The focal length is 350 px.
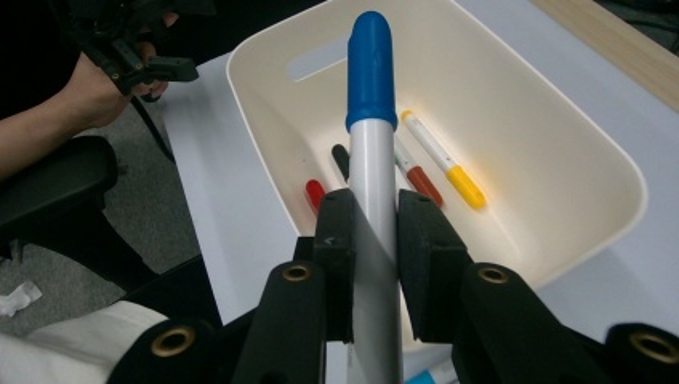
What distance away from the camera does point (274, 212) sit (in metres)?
0.37

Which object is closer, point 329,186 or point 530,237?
point 530,237

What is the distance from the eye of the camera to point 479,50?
0.26m

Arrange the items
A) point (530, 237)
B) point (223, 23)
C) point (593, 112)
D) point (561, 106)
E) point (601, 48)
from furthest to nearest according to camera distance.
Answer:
point (223, 23) > point (601, 48) > point (593, 112) > point (530, 237) > point (561, 106)

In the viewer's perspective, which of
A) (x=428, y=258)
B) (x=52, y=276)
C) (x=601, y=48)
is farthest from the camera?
(x=52, y=276)

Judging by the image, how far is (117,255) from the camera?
0.53 metres

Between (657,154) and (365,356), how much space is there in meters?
0.41

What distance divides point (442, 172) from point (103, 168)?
0.38 metres

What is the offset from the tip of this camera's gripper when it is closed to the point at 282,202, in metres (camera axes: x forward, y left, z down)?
(0.091, 0.042, 0.000)

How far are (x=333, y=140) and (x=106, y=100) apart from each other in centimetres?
24.7

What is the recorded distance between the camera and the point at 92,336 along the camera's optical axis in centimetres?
40.4

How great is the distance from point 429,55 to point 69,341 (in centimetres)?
51.2

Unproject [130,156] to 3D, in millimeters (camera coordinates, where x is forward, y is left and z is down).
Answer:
(1366, 824, -142)

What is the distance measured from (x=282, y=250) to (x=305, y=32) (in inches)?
8.01

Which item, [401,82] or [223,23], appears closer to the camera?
[401,82]

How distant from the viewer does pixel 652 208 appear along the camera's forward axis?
1.042 feet

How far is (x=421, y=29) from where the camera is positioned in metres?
0.31

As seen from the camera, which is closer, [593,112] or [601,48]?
[593,112]

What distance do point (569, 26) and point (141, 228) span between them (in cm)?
128.6

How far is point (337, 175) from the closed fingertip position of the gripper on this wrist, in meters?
0.27

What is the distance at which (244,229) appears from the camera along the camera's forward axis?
36.7cm

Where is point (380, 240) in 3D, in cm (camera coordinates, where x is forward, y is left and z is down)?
(9.6, -1.1, 1.3)

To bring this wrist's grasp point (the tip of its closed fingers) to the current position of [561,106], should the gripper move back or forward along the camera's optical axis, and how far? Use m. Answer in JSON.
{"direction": "forward", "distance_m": 0.100}

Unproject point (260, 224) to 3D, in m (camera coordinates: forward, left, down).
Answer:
(0.367, 0.083, 0.035)

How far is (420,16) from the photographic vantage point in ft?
0.99

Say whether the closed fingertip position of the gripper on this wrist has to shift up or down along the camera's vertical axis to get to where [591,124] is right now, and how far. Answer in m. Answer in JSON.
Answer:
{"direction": "up", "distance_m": 0.046}

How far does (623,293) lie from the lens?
0.950 feet
